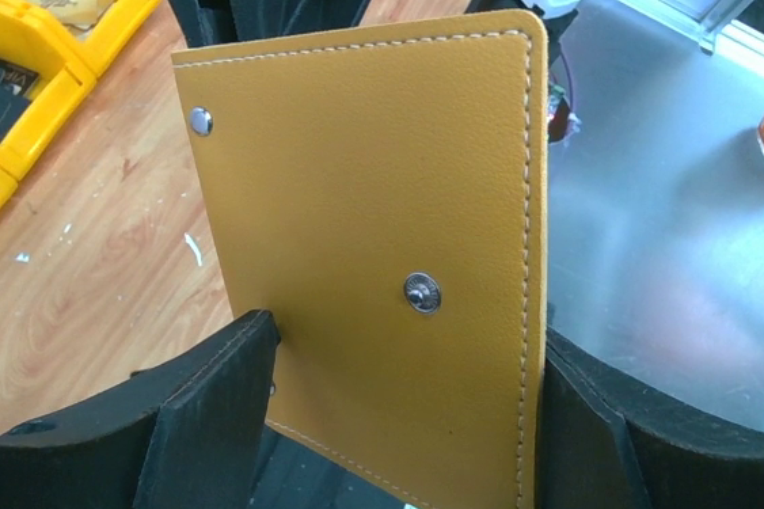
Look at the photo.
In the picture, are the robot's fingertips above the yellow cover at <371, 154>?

No.

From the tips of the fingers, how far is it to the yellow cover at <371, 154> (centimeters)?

Around 5.2 centimeters, I'd say.

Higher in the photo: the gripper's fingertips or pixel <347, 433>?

In the photo, the gripper's fingertips appear higher than pixel <347, 433>.

